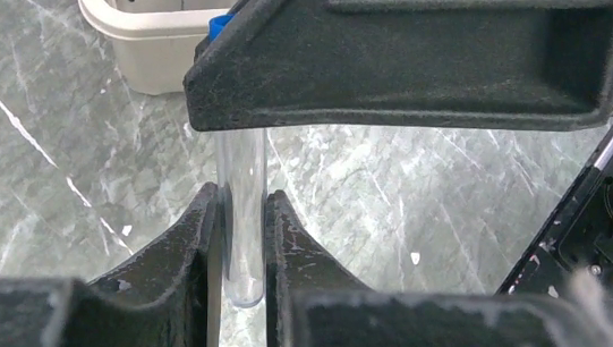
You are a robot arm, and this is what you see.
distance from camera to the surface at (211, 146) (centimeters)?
Approximately 41.7 cm.

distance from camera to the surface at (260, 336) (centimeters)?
Approximately 4.6 cm.

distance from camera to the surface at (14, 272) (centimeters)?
Approximately 34.5 cm.

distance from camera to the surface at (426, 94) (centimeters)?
Approximately 9.9 cm.

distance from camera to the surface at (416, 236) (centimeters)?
Approximately 44.6 cm.

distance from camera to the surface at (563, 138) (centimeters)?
Approximately 52.8 cm.

